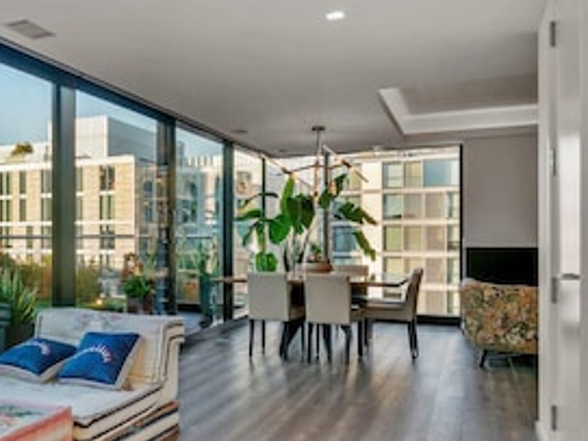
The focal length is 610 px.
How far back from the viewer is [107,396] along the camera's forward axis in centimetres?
321

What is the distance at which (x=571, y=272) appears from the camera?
9.47 feet

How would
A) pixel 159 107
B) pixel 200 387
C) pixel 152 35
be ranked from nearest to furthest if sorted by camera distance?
pixel 152 35, pixel 200 387, pixel 159 107

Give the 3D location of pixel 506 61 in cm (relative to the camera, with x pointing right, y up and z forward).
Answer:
(152, 117, 503)

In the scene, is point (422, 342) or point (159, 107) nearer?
point (159, 107)

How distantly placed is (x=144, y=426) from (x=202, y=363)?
2.38m

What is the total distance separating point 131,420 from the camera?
3236 mm

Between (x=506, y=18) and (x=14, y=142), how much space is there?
326 centimetres

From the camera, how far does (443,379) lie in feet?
17.9

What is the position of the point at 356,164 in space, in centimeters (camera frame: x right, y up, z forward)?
(83, 81, 930)

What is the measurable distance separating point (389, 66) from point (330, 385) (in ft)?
8.28

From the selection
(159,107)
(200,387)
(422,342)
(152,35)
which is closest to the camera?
(152,35)

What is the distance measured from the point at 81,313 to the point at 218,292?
411 cm

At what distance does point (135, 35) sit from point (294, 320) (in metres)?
3.44

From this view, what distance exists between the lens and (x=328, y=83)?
5.28 metres

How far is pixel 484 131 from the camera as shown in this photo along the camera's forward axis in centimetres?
765

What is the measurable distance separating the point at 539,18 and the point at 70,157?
3.31 m

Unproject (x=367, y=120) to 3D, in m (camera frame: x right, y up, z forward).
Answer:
(0.73, 1.06, 6.94)

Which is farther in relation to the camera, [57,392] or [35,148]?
[35,148]

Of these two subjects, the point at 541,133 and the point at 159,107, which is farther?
the point at 159,107

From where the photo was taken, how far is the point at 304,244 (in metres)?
7.39

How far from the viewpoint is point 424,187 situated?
29.3 ft

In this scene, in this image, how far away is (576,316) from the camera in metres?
2.75
